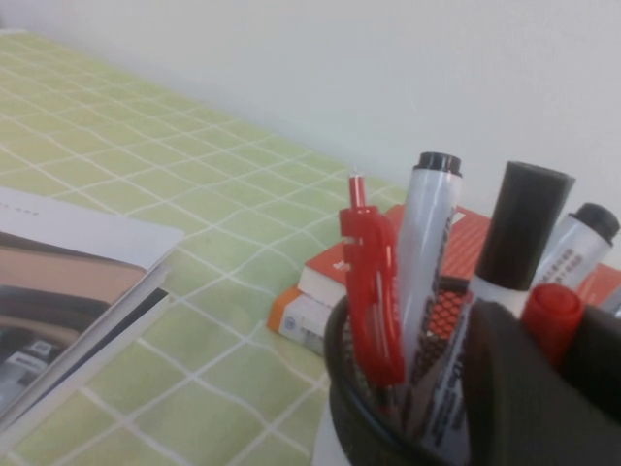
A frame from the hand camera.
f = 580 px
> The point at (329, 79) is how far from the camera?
around 21.9 in
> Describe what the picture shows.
A dark mesh holder full of pens and markers stands on a checked surface, with books or magazines nearby and a plain wall behind.
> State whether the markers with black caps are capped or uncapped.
The markers with black caps are capped.
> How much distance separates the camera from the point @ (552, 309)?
around 4.3 in
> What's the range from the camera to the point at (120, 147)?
around 19.7 in
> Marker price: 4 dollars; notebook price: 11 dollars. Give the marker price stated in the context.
4 dollars
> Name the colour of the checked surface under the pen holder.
The checked surface is pale green with whitish lines.
